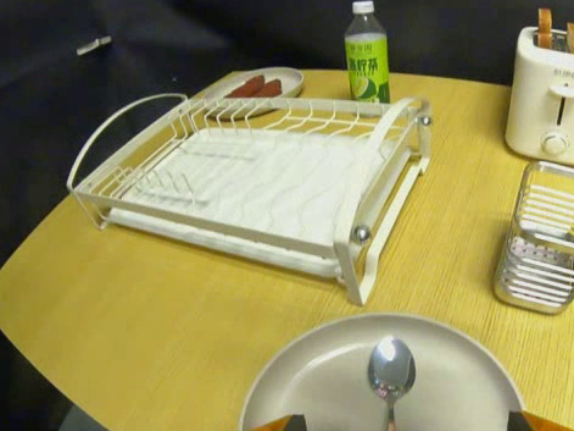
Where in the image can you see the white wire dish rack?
(255,180)

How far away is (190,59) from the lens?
96.6cm

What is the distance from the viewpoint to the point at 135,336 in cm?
36.2

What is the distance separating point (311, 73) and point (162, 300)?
593mm

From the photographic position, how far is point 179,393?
0.300 metres

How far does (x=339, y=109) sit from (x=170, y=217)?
0.809 feet

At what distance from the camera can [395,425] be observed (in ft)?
0.736

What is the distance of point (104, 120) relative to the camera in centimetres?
97.2

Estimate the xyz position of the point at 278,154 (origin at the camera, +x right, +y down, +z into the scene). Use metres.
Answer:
(-0.014, -0.091, 0.521)

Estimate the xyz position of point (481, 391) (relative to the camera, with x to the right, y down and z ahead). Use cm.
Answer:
(12.4, 13.4, 21.7)

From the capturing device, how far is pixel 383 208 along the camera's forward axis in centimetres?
39.6

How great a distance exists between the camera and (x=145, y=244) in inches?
18.47

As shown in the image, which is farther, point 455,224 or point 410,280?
point 455,224

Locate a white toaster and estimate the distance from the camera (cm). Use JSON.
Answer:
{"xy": [558, 95], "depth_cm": 34.0}

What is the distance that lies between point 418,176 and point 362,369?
0.882ft

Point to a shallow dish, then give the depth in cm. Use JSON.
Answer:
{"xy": [290, 79], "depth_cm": 73.1}

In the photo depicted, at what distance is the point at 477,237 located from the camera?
34.4 centimetres

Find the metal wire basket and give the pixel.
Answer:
[552, 238]

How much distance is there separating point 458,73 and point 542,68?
0.391 m

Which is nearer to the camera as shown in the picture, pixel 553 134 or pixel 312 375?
pixel 312 375

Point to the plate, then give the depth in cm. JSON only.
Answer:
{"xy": [449, 424], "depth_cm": 21.1}

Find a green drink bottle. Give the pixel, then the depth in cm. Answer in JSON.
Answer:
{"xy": [367, 53], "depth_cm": 49.6}

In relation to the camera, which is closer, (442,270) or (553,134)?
(442,270)
